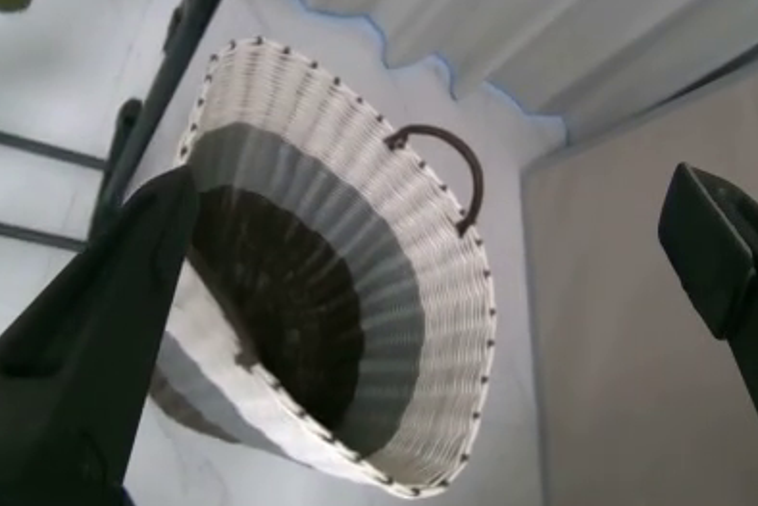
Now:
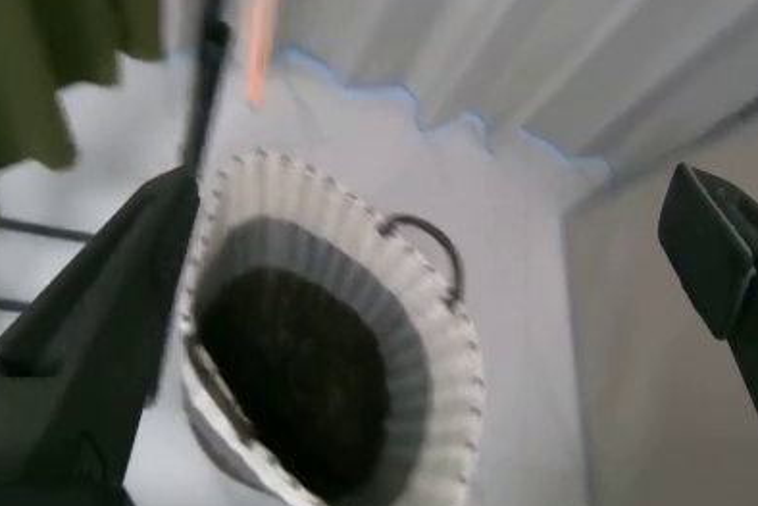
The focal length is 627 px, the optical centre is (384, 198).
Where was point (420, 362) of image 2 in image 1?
[411, 296]
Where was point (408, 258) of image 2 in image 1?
[416, 176]
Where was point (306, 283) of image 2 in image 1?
[275, 210]
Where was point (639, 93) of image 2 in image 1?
[612, 49]
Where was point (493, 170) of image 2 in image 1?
[455, 118]
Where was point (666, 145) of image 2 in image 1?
[626, 108]
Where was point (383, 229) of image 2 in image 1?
[392, 141]
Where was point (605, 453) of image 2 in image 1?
[559, 406]
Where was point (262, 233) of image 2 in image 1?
[237, 145]
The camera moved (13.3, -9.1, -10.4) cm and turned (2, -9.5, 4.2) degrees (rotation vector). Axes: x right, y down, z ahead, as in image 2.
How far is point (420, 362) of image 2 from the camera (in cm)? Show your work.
In image 1: (411, 296)
Lens distortion: small
With the camera's turn undone = (411, 296) rotated by (-2, 9.5, -4.2) degrees = (526, 315)
Disparity in x = 526 - 420 = 106 px
Pixels from centre = 526 - 384 = 142 px
Depth = (focal length * move right - pixels from centre * move ahead) / disparity = (627 * 13.3 - 142 * (-10.4)) / 106 = (8339.1 - (-1476.8)) / 106 = 9815.9 / 106 = 92.6 cm
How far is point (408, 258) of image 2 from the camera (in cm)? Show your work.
In image 1: (416, 176)
Lens distortion: small
With the camera's turn undone = (416, 176) rotated by (-2, 9.5, -4.2) degrees = (521, 191)
Disparity in x = 521 - 408 = 113 px
Pixels from centre = 521 - 384 = 137 px
Depth = (focal length * move right - pixels from centre * move ahead) / disparity = (627 * 13.3 - 137 * (-10.4)) / 113 = (8339.1 - (-1424.8)) / 113 = 9763.9 / 113 = 86.4 cm
